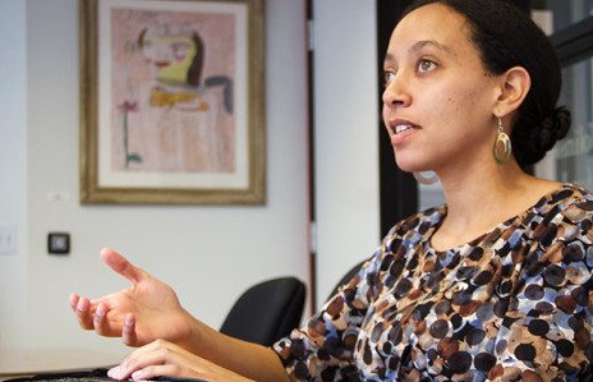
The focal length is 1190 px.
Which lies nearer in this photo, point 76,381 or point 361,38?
point 76,381

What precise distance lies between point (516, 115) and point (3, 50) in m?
3.99

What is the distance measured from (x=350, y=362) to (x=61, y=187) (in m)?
3.51

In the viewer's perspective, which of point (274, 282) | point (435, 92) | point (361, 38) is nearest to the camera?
point (435, 92)

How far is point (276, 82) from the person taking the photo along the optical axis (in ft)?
18.6

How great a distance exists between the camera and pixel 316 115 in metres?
5.57

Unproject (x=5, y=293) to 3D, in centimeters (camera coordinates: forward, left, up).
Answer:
(532, 129, -45)

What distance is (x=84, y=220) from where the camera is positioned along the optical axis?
535cm

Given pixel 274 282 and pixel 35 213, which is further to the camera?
pixel 35 213

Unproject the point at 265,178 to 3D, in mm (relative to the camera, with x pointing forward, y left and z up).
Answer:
(5569, 146, 60)

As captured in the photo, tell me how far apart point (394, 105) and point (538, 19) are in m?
2.13

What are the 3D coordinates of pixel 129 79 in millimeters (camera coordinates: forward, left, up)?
(5463, 758, 506)

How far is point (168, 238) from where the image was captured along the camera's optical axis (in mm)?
5458

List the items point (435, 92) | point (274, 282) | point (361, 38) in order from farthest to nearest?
point (361, 38), point (274, 282), point (435, 92)

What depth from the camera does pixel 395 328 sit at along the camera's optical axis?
1.76m

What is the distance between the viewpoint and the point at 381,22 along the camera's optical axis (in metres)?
4.71

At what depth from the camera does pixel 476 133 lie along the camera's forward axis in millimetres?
1830

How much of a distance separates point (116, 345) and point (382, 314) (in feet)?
12.4

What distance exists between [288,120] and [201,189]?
547 mm

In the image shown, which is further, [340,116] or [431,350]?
[340,116]

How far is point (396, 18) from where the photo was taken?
471cm

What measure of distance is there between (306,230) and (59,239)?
1.14 meters

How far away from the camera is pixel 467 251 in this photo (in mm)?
1778
